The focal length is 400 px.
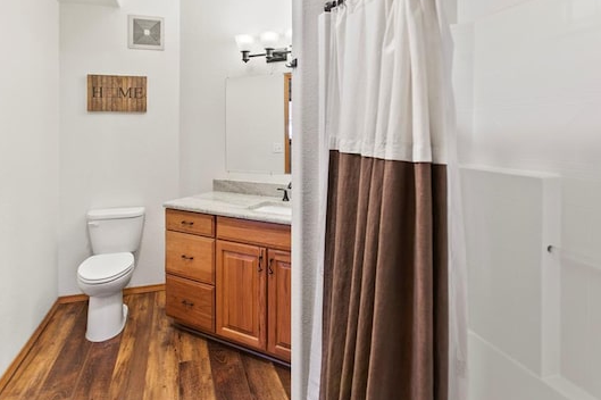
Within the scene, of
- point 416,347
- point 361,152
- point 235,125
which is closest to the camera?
point 416,347

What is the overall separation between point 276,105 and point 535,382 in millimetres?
2224

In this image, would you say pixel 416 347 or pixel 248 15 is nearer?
pixel 416 347

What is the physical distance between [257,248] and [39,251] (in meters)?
1.56

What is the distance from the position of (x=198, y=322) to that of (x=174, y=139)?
1.57m

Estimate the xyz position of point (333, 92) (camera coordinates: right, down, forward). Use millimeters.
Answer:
(126, -416, 1521)

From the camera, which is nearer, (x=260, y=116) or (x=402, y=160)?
(x=402, y=160)

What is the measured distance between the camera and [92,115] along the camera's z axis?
310cm

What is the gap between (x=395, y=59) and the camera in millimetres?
1044

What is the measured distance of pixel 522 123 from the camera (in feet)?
5.20

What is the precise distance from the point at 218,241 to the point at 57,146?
164cm

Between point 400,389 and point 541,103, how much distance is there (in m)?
1.14

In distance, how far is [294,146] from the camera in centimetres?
180

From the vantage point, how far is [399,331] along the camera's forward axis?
42.5 inches

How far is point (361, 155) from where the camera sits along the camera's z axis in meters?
1.25

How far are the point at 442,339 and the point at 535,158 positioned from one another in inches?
35.4

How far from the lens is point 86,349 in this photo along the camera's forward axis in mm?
2437

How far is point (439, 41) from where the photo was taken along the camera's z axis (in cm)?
100

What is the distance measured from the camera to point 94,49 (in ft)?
10.0

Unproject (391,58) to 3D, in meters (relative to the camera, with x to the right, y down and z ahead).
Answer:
(0.25, -0.39, 1.09)

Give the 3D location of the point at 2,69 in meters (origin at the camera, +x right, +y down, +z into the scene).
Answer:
(-1.56, -0.68, 1.98)

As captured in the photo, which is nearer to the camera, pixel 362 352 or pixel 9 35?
pixel 362 352

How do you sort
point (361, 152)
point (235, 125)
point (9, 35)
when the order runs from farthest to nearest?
point (235, 125) > point (9, 35) > point (361, 152)
